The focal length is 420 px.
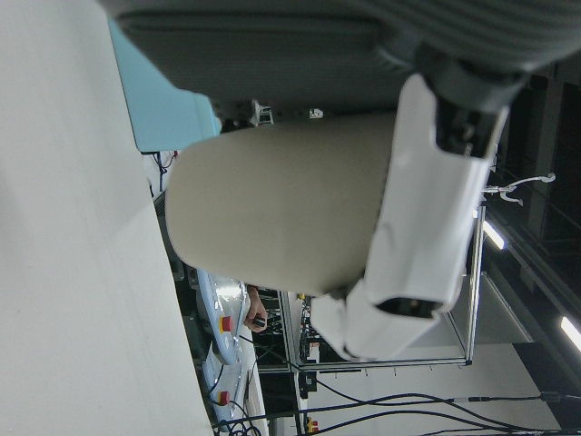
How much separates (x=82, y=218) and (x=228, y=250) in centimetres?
33.5

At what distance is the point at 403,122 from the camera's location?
0.261ft

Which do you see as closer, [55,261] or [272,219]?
[272,219]

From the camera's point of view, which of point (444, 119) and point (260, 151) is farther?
point (260, 151)

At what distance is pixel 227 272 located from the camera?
0.433ft

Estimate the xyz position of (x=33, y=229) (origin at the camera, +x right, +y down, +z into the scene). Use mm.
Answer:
(-209, 10, 338)

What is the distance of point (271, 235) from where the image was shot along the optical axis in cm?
11.6

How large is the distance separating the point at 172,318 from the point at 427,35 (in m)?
0.602

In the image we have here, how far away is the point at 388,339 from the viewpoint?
0.101 meters

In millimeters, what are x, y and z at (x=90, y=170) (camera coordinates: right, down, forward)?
(-204, -47, 424)

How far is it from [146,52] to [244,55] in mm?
20

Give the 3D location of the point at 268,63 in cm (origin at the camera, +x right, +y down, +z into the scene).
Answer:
(-0.5, -3.1, 8.4)

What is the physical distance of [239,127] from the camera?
145 millimetres

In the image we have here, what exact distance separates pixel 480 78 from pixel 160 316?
1.837 feet

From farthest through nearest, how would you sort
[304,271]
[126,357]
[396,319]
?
[126,357] > [304,271] > [396,319]

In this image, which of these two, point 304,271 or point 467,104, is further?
point 304,271

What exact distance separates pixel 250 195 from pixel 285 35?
0.175ft

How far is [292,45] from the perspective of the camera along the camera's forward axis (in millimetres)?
77

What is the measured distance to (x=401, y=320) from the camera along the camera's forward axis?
0.307 ft

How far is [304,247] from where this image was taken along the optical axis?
0.113 m

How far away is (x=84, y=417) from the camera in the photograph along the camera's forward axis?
1.272 feet

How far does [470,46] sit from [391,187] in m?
0.031

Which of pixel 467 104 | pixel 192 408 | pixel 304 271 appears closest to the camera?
pixel 467 104
